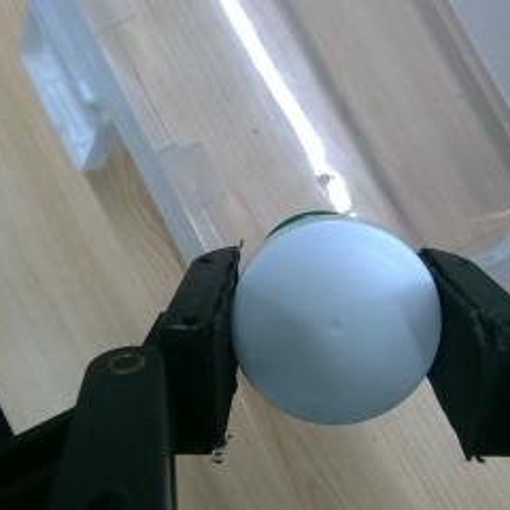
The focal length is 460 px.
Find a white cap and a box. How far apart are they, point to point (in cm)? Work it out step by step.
White cap: pixel (336, 313), depth ≈ 8.5 cm
Box: pixel (494, 124), depth ≈ 26.6 cm
Offset across the image ≈ 14.1 cm
Depth offset = 26.6 - 8.5 = 18.1 cm
Distance = √(offset across the image² + depth offset²) = √(14.1² + 18.1²) = 22.9 cm
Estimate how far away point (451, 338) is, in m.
0.09
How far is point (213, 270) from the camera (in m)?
0.09
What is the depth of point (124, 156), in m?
0.27
